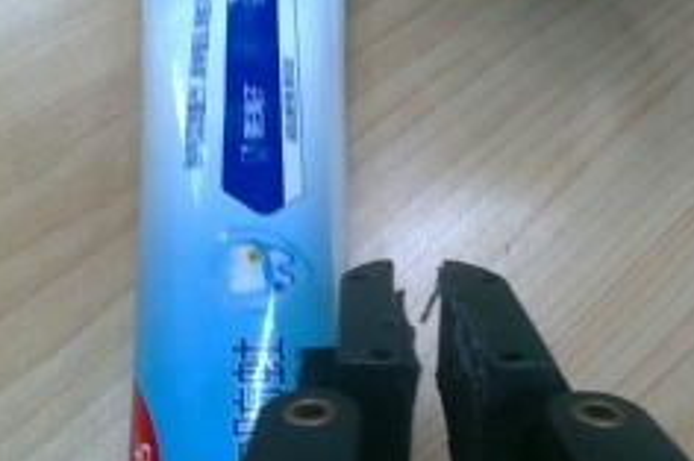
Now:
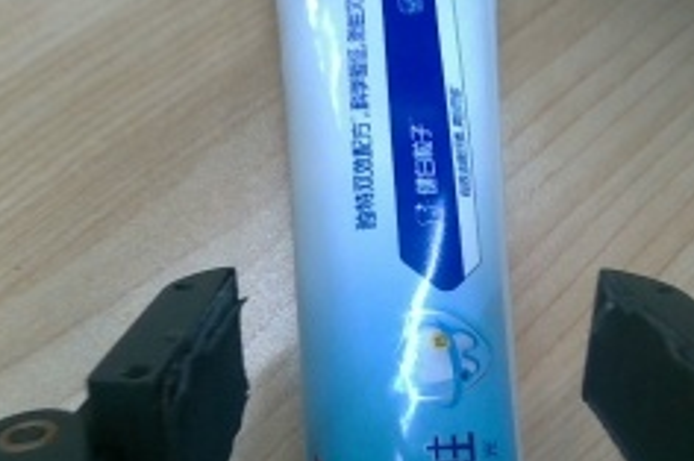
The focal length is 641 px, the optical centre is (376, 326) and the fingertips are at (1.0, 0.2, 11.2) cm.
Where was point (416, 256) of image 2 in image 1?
[238, 188]
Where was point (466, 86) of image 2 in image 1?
[300, 57]
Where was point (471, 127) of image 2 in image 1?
[304, 89]
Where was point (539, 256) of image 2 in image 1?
[398, 224]
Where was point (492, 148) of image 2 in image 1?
[327, 108]
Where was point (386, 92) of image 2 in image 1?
[224, 62]
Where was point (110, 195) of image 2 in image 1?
out of view
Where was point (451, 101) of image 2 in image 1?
[284, 68]
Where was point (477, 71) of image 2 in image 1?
[315, 48]
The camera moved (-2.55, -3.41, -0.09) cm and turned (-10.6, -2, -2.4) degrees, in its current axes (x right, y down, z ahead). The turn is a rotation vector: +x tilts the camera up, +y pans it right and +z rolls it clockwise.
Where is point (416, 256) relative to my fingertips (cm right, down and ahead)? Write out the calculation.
Same point in image 1: (238, 188)
Lens distortion: small
Corrected for the turn = (238, 188) rotated by (10.6, 2, 2.4) degrees = (262, 53)
Parallax in y = 53 - 256 = -203 px
Pixels from centre = 53 - 326 = -273 px
Depth = (focal length · move down - pixels from centre · move ahead) / parallax = (641 · (-3.41) - (-273) · (-0.09)) / (-203) = (-2185.81 - 24.57) / (-203) = -2210.38 / (-203) = 10.9 cm
Right of the camera = (x - centre x) · depth / focal length = (416 - 376) · 10.9 / 641 = 0.7 cm
Down from the camera = (y - centre y) · depth / focal length = (256 - 326) · 10.9 / 641 = -1.2 cm
Offset = (right, down, depth) - fingertips = (0.7, -1.2, 10.9) - (1.0, 0.2, 11.2) = (-0.3, -1.4, -0.3) cm
Between the fingers? maybe
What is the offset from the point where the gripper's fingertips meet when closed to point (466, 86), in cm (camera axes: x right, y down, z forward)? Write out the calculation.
Same point in image 1: (300, 57)
Lens distortion: small
Corrected for the turn = (300, 57) rotated by (10.6, 2, 2.4) degrees = (331, -98)
Parallax in y = -98 - 86 = -184 px
Pixels from centre = -98 - 326 = -424 px
Depth = (focal length · move down - pixels from centre · move ahead) / parallax = (641 · (-3.41) - (-424) · (-0.09)) / (-184) = (-2185.81 - 38.16) / (-184) = -2223.97 / (-184) = 12.1 cm
Right of the camera = (x - centre x) · depth / focal length = (466 - 376) · 12.1 / 641 = 1.7 cm
Down from the camera = (y - centre y) · depth / focal length = (86 - 326) · 12.1 / 641 = -4.5 cm
Offset = (right, down, depth) - fingertips = (1.7, -4.5, 12.1) - (1.0, 0.2, 11.2) = (0.7, -4.7, 0.9) cm
Between the fingers? no
